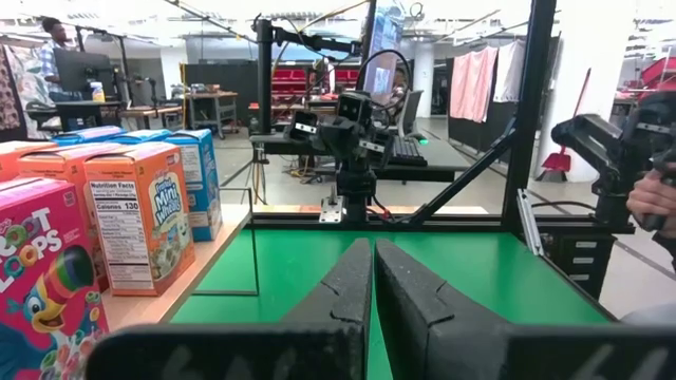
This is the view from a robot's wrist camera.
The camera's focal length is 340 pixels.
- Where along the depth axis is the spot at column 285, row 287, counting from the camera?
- ~57.3 cm
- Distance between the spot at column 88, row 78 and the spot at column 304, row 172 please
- ~263.7 cm
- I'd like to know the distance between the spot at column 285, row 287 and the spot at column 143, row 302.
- ~30.0 cm
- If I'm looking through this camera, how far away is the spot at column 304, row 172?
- ~445.1 cm
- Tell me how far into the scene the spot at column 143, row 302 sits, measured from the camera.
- ~29.0 cm
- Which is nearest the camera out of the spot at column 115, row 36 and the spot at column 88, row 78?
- the spot at column 88, row 78
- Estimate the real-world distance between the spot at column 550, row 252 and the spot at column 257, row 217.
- ~69.9 cm
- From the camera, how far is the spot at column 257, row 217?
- ~83.5 cm
